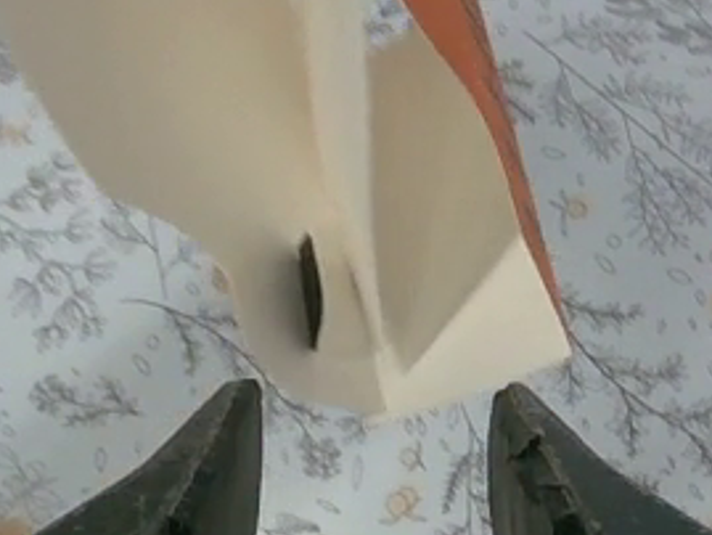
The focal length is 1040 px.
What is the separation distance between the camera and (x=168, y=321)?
479 mm

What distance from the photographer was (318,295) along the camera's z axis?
24.1cm

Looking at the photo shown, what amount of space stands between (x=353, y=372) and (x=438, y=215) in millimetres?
40

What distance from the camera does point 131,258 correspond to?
493mm

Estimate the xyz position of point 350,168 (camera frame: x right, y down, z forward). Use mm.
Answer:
(-1, -23, 240)

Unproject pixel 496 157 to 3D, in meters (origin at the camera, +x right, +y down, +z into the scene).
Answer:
(0.030, -0.023, 0.219)

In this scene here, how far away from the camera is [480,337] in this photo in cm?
23.1

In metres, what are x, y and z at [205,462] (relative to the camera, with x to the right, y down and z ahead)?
(-0.016, 0.021, 0.112)

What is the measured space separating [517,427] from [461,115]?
0.370 feet

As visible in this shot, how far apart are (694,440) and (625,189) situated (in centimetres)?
11.5

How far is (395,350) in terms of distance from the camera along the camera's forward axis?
23.7 centimetres

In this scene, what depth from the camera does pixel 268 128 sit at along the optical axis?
0.249m

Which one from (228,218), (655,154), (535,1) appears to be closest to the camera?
(228,218)

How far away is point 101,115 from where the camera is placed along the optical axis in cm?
20.3

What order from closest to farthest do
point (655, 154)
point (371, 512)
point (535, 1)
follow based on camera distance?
1. point (371, 512)
2. point (655, 154)
3. point (535, 1)

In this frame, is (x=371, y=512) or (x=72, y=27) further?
(x=371, y=512)

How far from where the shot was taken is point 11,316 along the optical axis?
19.42 inches

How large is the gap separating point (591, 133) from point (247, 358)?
0.187m

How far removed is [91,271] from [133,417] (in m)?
0.075

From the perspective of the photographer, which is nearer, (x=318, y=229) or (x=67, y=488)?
(x=318, y=229)

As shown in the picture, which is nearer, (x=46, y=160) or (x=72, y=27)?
(x=72, y=27)

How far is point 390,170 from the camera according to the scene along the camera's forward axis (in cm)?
23.9

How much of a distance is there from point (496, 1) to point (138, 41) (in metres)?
0.320
